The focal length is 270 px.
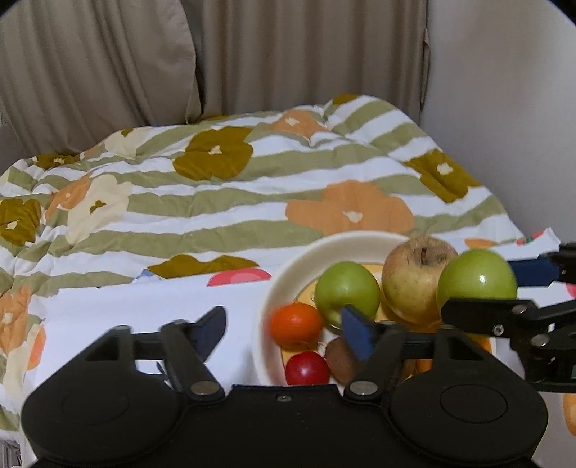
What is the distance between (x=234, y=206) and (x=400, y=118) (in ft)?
2.183

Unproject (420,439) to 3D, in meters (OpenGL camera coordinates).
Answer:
(0.028, -0.039, -0.040)

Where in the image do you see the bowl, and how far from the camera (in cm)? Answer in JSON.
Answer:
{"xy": [305, 264], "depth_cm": 23.5}

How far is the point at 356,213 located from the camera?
0.579m

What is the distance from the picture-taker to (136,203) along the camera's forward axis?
0.627 meters

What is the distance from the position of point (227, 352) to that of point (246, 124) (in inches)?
36.58

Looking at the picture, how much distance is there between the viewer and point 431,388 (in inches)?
2.18

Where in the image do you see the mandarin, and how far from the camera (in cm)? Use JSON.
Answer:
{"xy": [295, 321], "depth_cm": 18.4}

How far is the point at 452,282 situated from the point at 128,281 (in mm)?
564

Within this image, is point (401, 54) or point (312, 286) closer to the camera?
point (312, 286)

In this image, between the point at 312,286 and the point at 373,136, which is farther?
the point at 373,136

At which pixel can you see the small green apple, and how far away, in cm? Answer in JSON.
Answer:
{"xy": [346, 292], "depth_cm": 18.5}

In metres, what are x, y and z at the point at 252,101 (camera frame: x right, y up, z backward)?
(-0.140, 0.652, -1.045)

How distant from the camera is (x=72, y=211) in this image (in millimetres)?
652

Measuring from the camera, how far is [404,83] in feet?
3.314

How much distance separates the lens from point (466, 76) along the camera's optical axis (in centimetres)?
70.7

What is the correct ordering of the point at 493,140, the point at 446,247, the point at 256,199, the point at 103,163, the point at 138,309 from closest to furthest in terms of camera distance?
the point at 446,247 → the point at 138,309 → the point at 256,199 → the point at 493,140 → the point at 103,163

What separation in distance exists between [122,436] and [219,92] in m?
1.171

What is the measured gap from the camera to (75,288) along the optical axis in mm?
266

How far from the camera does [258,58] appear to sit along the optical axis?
2.963 ft
